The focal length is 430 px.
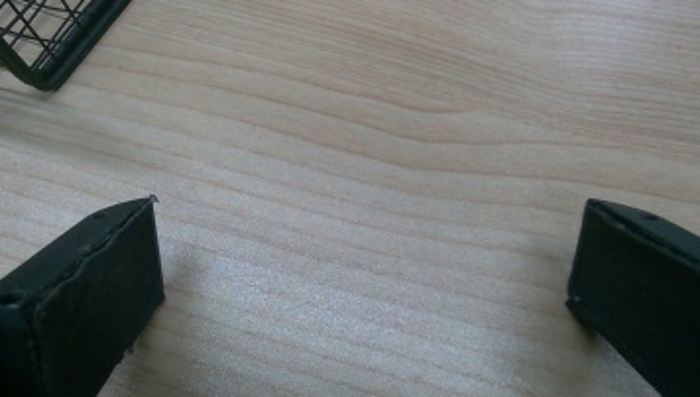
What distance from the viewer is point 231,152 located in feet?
0.36

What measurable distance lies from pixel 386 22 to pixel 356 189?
0.06 meters

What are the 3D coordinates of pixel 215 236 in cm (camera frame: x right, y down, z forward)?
(-3.2, 0.9, 10.1)

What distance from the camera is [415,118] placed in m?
0.12

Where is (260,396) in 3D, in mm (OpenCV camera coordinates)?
(-18, 40, 88)

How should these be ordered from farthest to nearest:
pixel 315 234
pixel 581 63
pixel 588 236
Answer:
pixel 581 63 > pixel 315 234 > pixel 588 236

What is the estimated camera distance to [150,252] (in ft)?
0.25

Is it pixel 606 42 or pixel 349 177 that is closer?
pixel 349 177

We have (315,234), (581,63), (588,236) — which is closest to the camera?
(588,236)

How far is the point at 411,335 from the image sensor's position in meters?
0.09

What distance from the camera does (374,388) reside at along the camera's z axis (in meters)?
0.09

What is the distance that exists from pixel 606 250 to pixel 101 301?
0.276 feet

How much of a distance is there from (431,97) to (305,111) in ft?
0.12

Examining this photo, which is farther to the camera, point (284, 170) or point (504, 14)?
point (504, 14)

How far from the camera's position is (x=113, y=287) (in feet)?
0.22

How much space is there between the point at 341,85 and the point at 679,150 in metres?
0.09

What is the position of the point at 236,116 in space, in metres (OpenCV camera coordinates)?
(-0.031, -0.023, 0.116)

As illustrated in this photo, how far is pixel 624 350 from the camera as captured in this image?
7.7cm

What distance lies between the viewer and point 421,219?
106 millimetres

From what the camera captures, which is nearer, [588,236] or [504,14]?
[588,236]

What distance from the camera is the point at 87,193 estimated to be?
0.10 m

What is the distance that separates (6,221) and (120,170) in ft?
0.10
